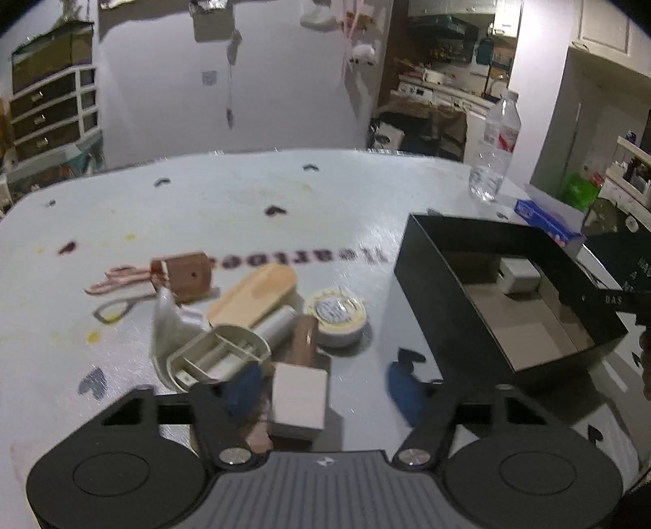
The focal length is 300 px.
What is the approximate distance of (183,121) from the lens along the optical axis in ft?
3.024

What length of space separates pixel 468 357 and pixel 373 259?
0.161 m

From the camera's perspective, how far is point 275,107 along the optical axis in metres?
0.983

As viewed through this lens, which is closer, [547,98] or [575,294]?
[575,294]

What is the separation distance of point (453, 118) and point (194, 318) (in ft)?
4.257

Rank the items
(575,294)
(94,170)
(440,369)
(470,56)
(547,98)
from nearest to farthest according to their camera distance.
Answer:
(440,369) → (575,294) → (94,170) → (547,98) → (470,56)

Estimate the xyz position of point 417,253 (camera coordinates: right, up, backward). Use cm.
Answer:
(7.9, 3.7, -25.0)

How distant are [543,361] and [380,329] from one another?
16.7 cm

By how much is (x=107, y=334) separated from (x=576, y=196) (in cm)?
212.5

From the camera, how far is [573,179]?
1.332 metres

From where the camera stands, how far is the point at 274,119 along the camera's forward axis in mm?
1015

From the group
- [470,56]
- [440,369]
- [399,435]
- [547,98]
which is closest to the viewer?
[399,435]

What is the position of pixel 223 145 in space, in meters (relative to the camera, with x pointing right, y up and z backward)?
(-0.396, 0.587, -1.030)

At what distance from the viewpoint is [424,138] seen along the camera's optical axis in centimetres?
109.4

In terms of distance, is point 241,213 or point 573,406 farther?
point 241,213

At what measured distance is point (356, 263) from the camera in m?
0.306

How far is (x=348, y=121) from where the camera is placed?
1087mm

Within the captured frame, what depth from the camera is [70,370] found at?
17.6cm

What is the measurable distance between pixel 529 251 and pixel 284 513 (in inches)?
15.11

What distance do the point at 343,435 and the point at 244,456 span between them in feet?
0.434

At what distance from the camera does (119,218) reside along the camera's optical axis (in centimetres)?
33.4

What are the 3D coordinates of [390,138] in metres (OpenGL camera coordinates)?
(0.264, 0.637, -1.088)

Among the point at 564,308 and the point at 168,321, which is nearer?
the point at 168,321
